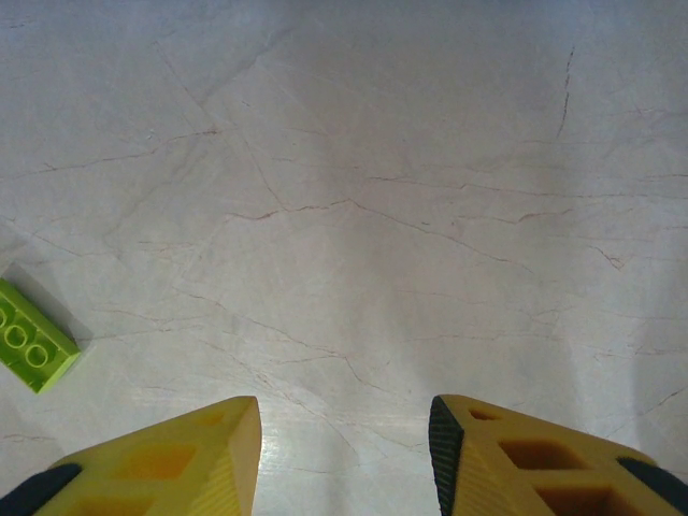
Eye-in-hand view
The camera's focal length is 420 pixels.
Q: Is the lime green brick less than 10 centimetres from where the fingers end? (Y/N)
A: N
